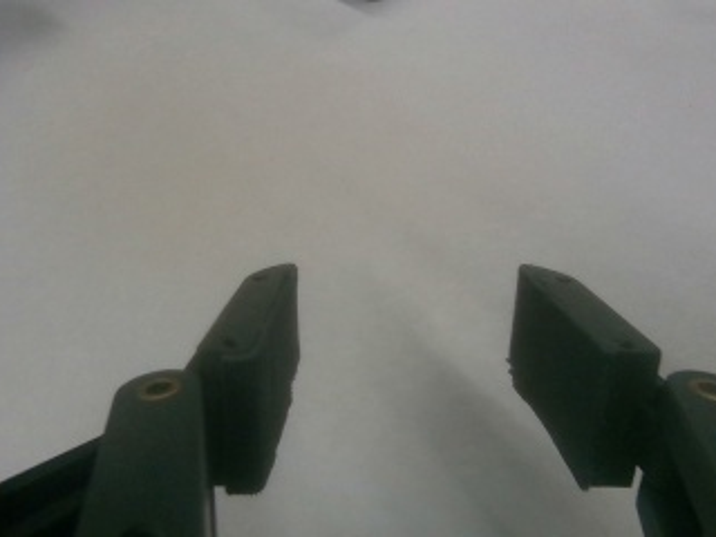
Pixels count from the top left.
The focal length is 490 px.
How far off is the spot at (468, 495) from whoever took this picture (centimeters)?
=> Around 12.4 centimeters.
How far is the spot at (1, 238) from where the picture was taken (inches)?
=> Around 7.7 inches.
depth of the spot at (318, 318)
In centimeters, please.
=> Around 15.7 centimeters.
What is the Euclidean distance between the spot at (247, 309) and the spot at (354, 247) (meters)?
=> Around 0.088 meters.
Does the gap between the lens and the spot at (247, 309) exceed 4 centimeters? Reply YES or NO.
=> YES.
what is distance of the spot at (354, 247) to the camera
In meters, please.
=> Around 0.169 meters.
